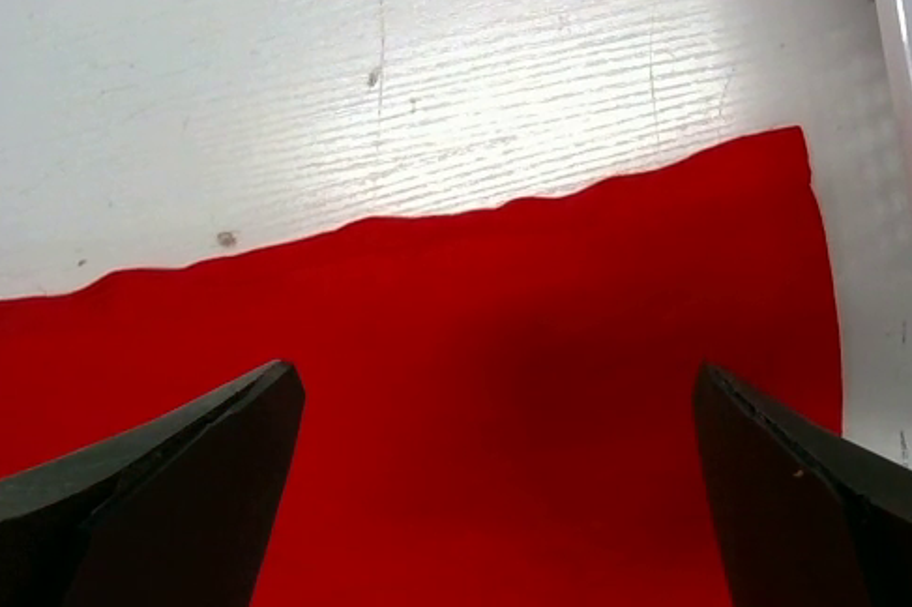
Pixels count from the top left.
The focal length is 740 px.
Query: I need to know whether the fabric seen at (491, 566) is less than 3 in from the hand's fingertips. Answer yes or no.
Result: No.
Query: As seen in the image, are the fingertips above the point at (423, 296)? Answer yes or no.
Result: No.
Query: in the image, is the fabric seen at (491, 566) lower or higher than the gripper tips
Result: Lower.
